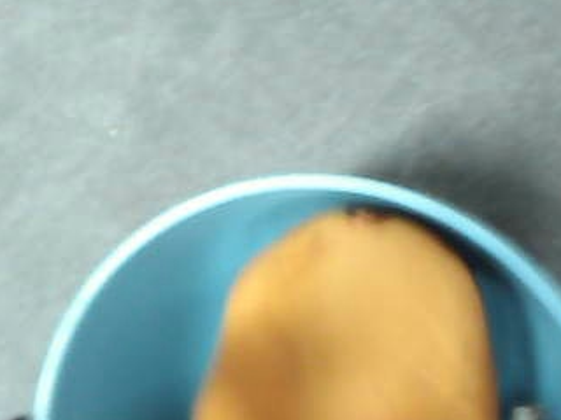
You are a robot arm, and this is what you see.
Of the pair the point at (497, 392) and the point at (330, 2), the one farther out is the point at (330, 2).
Relative to the camera, the point at (246, 335) sits at a depth of 17.5 centimetres.
In camera coordinates, the point at (484, 331) has a depth of 16.5 centimetres.
When the point at (13, 135) and the point at (88, 405) are compared by distance to the camera, the closer is the point at (88, 405).
